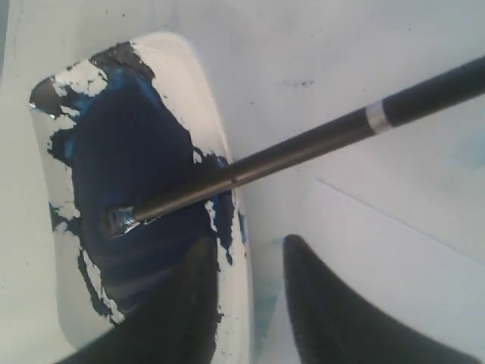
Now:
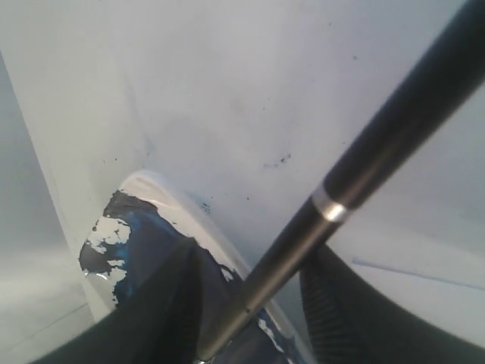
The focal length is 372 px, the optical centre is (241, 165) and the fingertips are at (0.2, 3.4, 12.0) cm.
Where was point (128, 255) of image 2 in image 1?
[87, 109]
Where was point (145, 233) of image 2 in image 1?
[121, 96]
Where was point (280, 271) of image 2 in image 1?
[288, 158]
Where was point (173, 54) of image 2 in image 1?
out of view
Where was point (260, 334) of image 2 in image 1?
[203, 212]
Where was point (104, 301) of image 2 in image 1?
[37, 140]
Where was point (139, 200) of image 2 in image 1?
[141, 62]
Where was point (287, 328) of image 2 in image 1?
[242, 209]
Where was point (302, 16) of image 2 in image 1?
out of view
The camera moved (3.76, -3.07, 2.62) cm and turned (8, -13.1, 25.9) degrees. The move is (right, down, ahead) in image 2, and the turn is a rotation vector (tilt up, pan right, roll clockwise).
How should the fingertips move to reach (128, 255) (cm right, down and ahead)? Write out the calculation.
In image 1: (87, 109)
Lens distortion: small
With the camera's turn undone = (87, 109) rotated by (-8, 13.1, -25.9) degrees = (180, 212)
Shift in x = 180 - 128 = 52 px
Pixels from centre = 180 - 241 = -61 px
Depth = (focal length * move right - pixels from centre * move ahead) / shift = (372 * 3.76 - (-61) * 2.62) / 52 = (1398.72 - (-159.82)) / 52 = 1558.54 / 52 = 30.0 cm
Right of the camera = (x - centre x) * depth / focal length = (128 - 241) * 30.0 / 372 = -9.1 cm
Down from the camera = (y - centre y) * depth / focal length = (255 - 165) * 30.0 / 372 = 7.3 cm
From the fingertips = (right, down, depth) - fingertips = (-9.1, 7.3, 30.0) - (0.2, 3.4, 12.0) = (-9.3, 3.9, 18.0) cm
Between the fingers? no
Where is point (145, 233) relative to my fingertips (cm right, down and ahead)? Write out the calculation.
In image 1: (121, 96)
Lens distortion: small
With the camera's turn undone = (121, 96) rotated by (-8, 13.1, -25.9) degrees = (202, 187)
Shift in x = 202 - 145 = 57 px
Pixels from centre = 202 - 241 = -39 px
Depth = (focal length * move right - pixels from centre * move ahead) / shift = (372 * 3.76 - (-39) * 2.62) / 57 = (1398.72 - (-102.18)) / 57 = 1500.9 / 57 = 26.3 cm
Right of the camera = (x - centre x) * depth / focal length = (145 - 241) * 26.3 / 372 = -6.8 cm
Down from the camera = (y - centre y) * depth / focal length = (233 - 165) * 26.3 / 372 = 4.8 cm
From the fingertips = (right, down, depth) - fingertips = (-6.8, 4.8, 26.3) - (0.2, 3.4, 12.0) = (-7.0, 1.4, 14.3) cm
Between the fingers? no
